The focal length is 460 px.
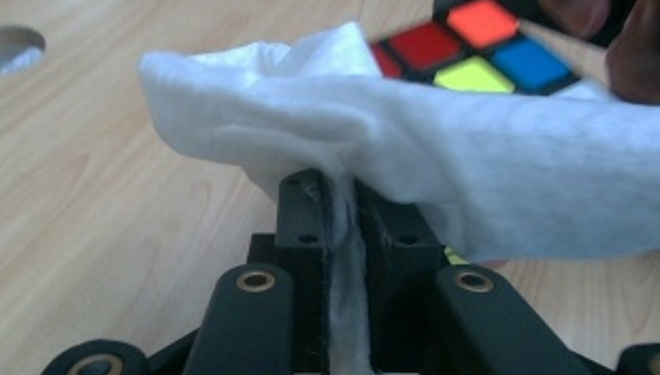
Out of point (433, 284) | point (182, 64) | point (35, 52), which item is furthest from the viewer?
point (35, 52)

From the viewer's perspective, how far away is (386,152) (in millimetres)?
89

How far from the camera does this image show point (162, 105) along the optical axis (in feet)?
0.33

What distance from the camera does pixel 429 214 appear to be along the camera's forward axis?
0.302ft

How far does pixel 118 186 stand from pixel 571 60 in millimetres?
333

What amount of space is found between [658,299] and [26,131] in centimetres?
34.3

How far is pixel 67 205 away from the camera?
217 mm

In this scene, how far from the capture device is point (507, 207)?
0.09 metres

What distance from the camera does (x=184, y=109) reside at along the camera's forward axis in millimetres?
97

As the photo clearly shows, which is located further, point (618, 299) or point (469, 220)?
point (618, 299)

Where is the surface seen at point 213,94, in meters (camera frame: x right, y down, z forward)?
(-0.024, -0.019, 0.093)

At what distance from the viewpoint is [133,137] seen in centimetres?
25.0

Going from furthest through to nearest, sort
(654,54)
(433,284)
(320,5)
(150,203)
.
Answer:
(320,5) > (150,203) > (654,54) > (433,284)

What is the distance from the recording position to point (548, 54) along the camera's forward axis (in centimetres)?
12.2

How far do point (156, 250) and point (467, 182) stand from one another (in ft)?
0.55

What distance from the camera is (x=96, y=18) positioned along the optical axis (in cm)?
30.8

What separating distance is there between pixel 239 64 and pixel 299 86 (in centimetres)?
1.6

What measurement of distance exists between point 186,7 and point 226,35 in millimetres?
43

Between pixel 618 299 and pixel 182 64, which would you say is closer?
pixel 182 64

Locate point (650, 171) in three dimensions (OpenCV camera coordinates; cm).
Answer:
(5.2, -0.3, 7.9)

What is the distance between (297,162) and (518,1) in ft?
0.32

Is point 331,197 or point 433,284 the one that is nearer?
point 433,284

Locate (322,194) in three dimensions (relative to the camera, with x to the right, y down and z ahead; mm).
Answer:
(-2, 2, 94)
